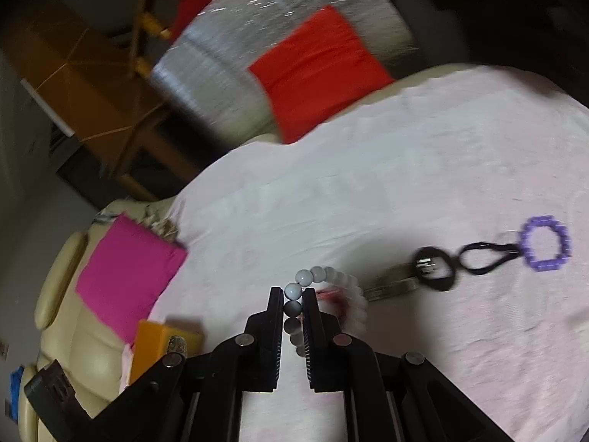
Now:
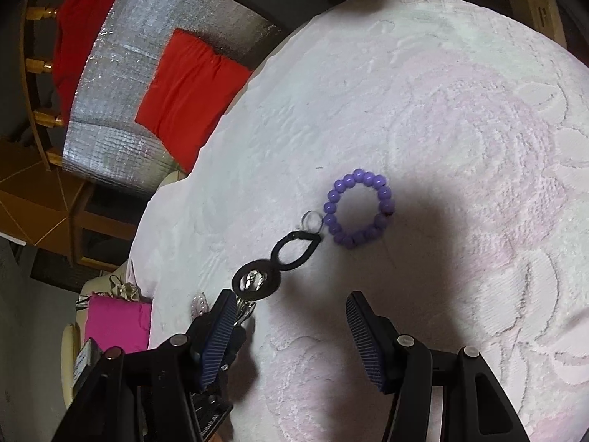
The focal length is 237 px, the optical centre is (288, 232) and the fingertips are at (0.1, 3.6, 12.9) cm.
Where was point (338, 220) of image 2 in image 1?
[529, 247]
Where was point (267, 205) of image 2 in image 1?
[454, 207]
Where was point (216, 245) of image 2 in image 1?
[366, 222]
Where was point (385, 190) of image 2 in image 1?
[567, 239]
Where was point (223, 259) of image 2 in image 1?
[381, 239]
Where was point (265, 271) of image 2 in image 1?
[448, 265]
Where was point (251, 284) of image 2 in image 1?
[433, 270]
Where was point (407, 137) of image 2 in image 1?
[578, 209]
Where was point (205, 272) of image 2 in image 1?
[338, 244]
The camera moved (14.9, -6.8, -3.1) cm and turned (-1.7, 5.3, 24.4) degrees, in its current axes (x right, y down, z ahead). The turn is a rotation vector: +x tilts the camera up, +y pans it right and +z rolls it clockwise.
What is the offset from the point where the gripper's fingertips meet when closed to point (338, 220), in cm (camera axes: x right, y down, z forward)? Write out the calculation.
In image 1: (529, 247)
Lens distortion: too large to triangulate
Depth by eye: about 17.0 cm
Right of the camera = (x - centre x) * depth / focal length = (338 - 288) * 17.0 / 237 = 3.6 cm
Down from the camera = (y - centre y) * depth / focal length = (220 - 232) * 17.0 / 237 = -0.9 cm
From the fingertips = (right, down, depth) - fingertips = (3.6, -0.9, 17.0) - (0.1, 3.6, 12.9) = (3.5, -4.5, 4.1) cm
Between the fingers? no
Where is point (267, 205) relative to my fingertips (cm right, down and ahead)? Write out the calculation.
In image 1: (454, 207)
Lens distortion: too large to triangulate
Depth by eye: about 24.4 cm
Right of the camera = (x - centre x) * depth / focal length = (267 - 288) * 24.4 / 237 = -2.2 cm
Down from the camera = (y - centre y) * depth / focal length = (205 - 232) * 24.4 / 237 = -2.8 cm
From the fingertips = (right, down, depth) - fingertips = (-2.2, -2.8, 24.4) - (0.1, 3.6, 12.9) = (-2.3, -6.4, 11.5) cm
Between the fingers? no
